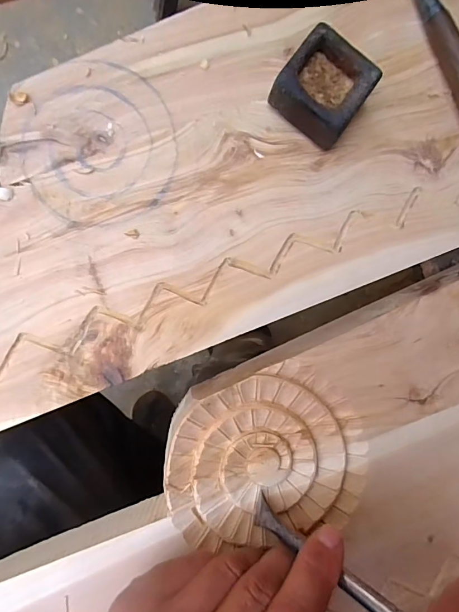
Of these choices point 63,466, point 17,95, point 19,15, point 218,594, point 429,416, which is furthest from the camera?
point 19,15

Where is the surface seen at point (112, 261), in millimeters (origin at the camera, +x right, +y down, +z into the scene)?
(-69, -26, 231)

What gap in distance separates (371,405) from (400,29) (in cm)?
24.3

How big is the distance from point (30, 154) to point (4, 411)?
0.149 meters

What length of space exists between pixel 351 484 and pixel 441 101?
0.826 ft

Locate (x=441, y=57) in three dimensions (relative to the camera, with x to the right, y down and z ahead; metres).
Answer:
(0.134, -0.158, 0.248)

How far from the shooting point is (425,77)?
0.254 metres

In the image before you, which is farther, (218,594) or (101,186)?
(101,186)

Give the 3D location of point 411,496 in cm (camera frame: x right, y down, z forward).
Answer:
(11.5, 12.1, 24.8)

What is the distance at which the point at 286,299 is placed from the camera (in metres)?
0.239

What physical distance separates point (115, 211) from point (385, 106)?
18.3 centimetres

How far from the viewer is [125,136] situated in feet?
0.766

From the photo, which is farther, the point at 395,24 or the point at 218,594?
the point at 395,24

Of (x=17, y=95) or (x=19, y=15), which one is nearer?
(x=17, y=95)

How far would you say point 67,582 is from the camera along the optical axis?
0.738 ft

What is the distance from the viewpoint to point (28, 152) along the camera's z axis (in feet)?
0.746

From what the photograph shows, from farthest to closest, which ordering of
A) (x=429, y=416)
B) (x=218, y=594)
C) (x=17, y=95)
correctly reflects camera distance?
(x=429, y=416) > (x=17, y=95) > (x=218, y=594)

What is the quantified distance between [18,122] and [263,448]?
24.1 centimetres

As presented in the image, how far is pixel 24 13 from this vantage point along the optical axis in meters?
0.762

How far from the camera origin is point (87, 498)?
0.395 m

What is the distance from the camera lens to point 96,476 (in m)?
0.416

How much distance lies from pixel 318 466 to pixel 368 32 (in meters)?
0.279

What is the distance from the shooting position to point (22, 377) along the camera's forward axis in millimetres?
224
